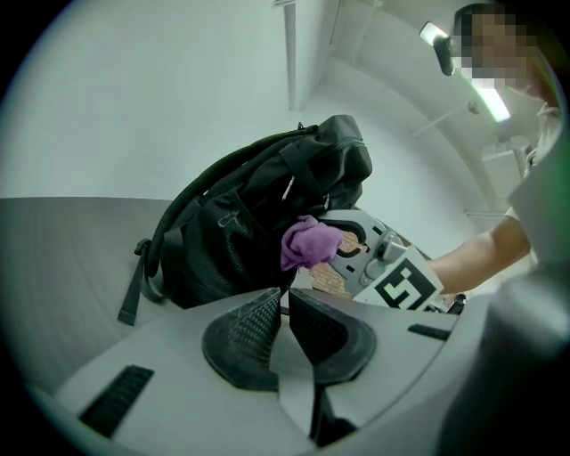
How wide does the cloth at (312, 242) measure? Use a full sentence. The span of the cloth at (312, 242) from edge to edge is 8.4 cm.
